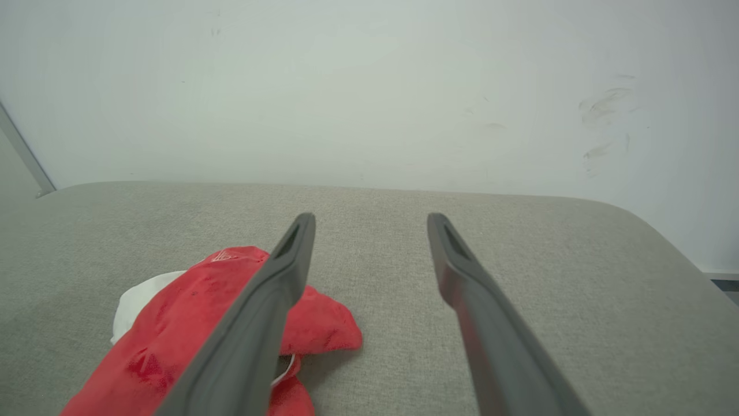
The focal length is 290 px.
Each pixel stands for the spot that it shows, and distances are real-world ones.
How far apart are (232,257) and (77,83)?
2.531 ft

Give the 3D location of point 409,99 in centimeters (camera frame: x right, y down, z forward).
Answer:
(8.1, -20.6, 55.4)

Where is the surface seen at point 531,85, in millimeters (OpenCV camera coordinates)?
(301, -219, 512)

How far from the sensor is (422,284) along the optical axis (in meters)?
0.292

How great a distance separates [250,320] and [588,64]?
0.650 metres

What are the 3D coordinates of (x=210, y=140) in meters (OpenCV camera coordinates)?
(-0.369, -0.150, 0.660)

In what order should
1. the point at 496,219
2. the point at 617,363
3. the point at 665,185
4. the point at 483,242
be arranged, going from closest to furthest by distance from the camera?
the point at 617,363, the point at 483,242, the point at 496,219, the point at 665,185

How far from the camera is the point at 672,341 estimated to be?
0.233 metres

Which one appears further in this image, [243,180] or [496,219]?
[243,180]

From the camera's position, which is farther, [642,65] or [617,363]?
[642,65]

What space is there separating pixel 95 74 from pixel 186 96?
0.229 metres

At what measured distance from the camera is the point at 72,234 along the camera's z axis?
0.389 metres

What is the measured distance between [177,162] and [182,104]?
15.6 cm

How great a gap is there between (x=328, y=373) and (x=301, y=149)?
50.6 cm

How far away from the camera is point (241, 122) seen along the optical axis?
24.66 inches

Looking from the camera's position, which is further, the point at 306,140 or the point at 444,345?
the point at 306,140

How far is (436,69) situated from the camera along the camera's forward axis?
1.708 feet

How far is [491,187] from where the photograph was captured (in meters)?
0.624

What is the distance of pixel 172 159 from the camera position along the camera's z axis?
0.701m

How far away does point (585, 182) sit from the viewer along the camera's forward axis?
0.589 meters

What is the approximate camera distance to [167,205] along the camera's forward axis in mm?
450

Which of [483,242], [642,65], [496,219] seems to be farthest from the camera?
[642,65]

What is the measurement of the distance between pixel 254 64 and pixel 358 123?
236 mm
